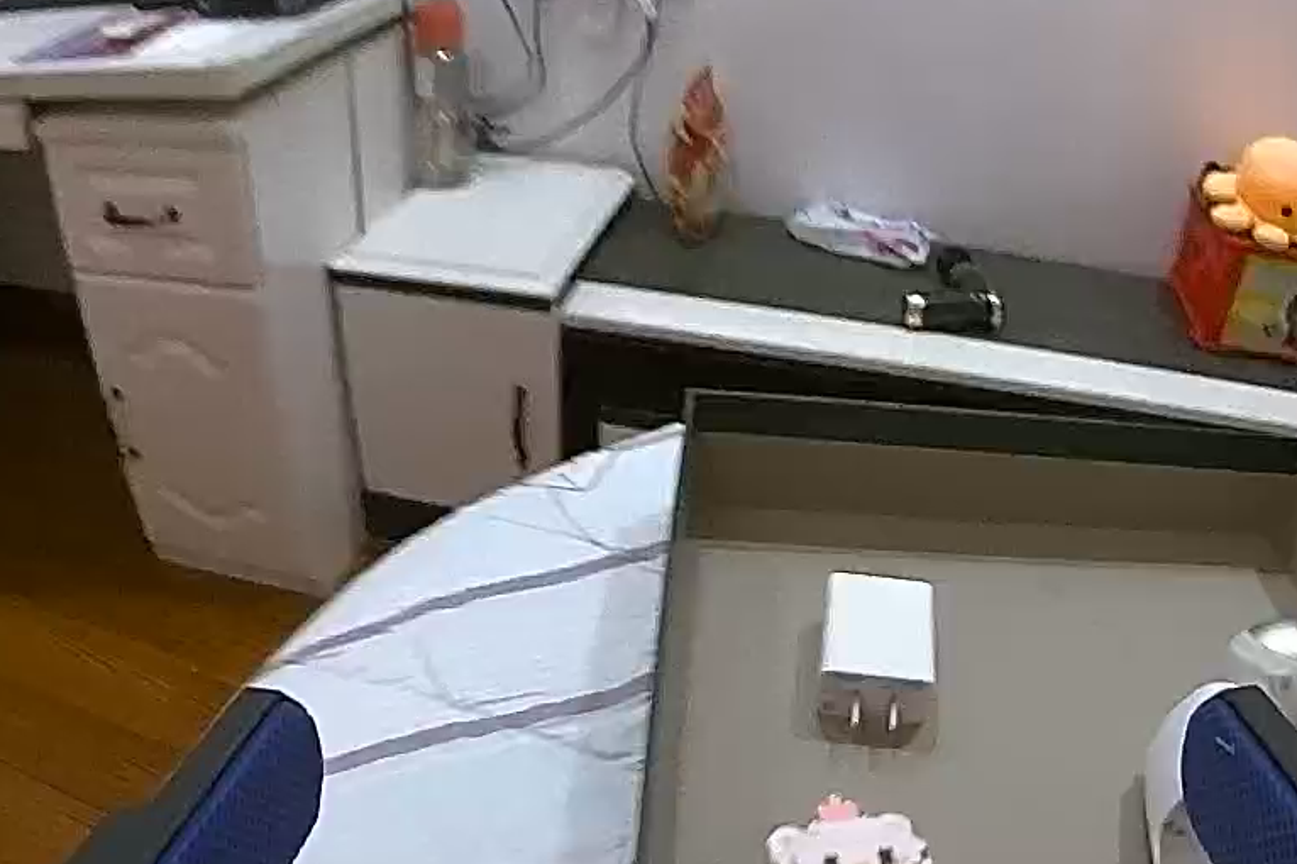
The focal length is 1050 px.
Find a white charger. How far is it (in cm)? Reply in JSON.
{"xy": [874, 690], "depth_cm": 33.5}
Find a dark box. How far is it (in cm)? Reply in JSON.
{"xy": [1101, 561], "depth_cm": 42.2}
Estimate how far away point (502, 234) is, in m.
1.300
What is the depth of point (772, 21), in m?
1.358
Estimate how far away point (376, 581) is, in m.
0.381
